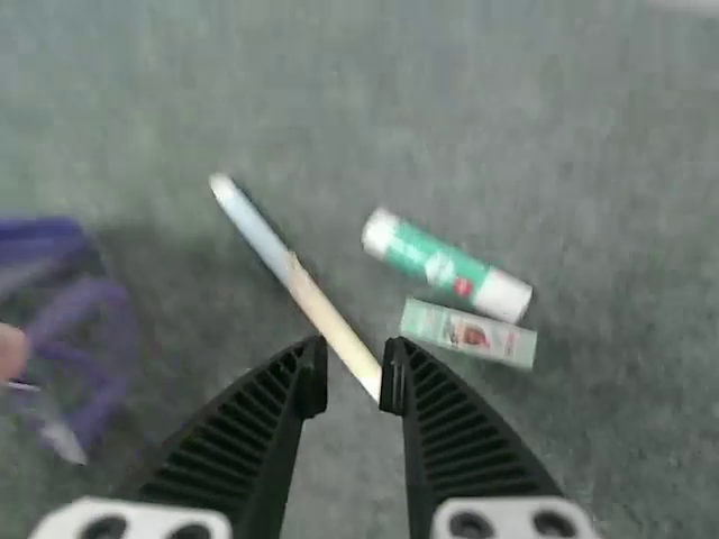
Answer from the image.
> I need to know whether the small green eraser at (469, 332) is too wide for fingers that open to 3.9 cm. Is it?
nope
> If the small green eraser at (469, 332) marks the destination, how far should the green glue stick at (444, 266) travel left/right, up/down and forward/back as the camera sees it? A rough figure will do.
right by 1 cm, then down by 3 cm, then back by 1 cm
